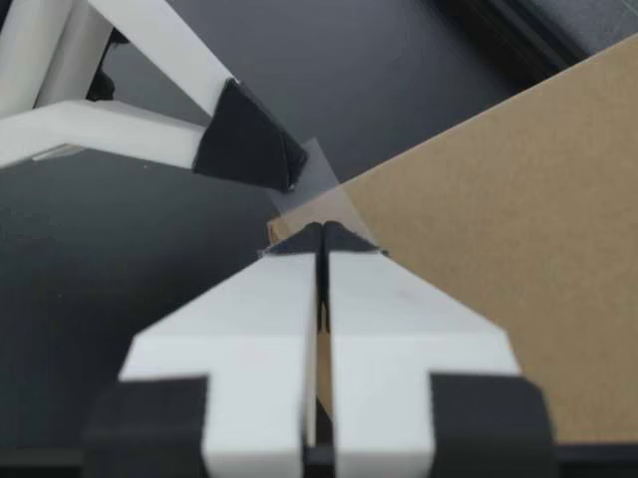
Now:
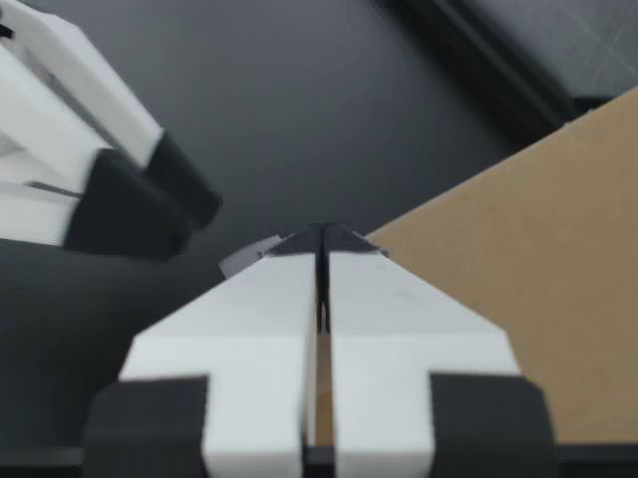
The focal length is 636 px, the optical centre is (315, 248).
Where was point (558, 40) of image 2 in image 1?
out of view
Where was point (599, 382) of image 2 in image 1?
[627, 288]
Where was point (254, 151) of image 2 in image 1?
[277, 102]
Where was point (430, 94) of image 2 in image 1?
[450, 49]
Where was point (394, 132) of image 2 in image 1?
[414, 86]
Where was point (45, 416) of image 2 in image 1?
[74, 351]
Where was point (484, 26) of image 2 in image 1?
out of view
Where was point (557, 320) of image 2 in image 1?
[586, 230]
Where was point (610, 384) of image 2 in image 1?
out of view
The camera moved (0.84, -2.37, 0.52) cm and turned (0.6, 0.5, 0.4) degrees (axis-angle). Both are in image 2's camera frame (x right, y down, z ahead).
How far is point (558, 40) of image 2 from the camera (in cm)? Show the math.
Match in image 1: out of view, so can't triangulate
Estimated depth ≈ 38.3 cm
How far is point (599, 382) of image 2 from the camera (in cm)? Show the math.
Match in image 1: (627, 288)
Lens distortion: small
Corrected for the turn = (627, 288) rotated by (-0.6, -0.5, -0.4) degrees = (621, 292)
Disparity in y = 292 - 382 = -90 px
Pixels from centre = 292 - 248 = 44 px
Depth = (focal length × move down - pixels from centre × move ahead) / disparity = (636 × (-2.37) - 44 × 0.52) / (-90) = (-1507.32 - 22.88) / (-90) = -1530.2 / (-90) = 17.0 cm
